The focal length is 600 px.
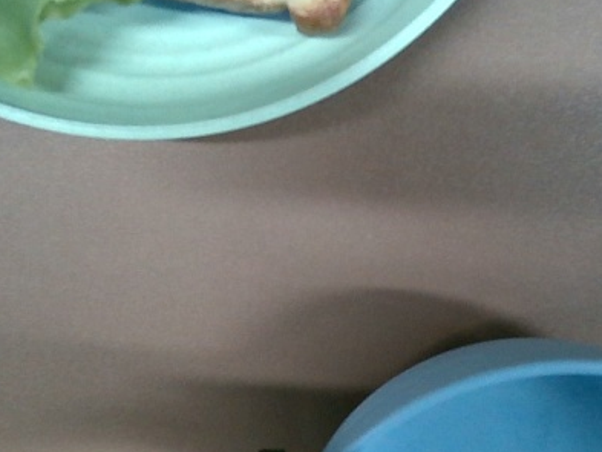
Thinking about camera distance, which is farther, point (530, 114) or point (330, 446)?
point (530, 114)

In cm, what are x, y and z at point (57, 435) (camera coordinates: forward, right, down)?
(19.5, -8.0, 6.9)

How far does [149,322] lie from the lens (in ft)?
0.604

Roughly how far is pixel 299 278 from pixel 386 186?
0.038 meters

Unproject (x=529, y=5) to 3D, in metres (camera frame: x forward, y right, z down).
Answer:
(0.159, 0.061, -0.058)

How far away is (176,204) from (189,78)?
1.47 inches

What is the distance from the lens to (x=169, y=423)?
0.192 metres

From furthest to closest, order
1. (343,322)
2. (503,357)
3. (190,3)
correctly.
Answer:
(343,322) > (190,3) > (503,357)

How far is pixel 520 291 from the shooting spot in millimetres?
176

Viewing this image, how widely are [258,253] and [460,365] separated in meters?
0.070

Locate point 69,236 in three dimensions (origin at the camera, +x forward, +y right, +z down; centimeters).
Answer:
(17.9, -6.7, 0.4)

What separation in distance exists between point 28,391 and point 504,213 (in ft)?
0.521

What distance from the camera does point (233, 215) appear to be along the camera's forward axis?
0.575 feet

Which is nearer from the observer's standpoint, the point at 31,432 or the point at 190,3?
the point at 190,3

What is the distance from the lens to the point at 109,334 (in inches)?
7.30

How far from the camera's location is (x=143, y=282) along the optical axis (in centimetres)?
18.1

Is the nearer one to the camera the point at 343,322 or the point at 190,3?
the point at 190,3

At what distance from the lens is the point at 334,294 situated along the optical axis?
0.179 m

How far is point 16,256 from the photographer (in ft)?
0.594

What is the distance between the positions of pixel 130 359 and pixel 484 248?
11.4 cm

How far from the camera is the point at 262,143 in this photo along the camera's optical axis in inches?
6.71

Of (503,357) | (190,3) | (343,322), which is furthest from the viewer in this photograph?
(343,322)

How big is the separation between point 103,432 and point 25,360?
0.034m
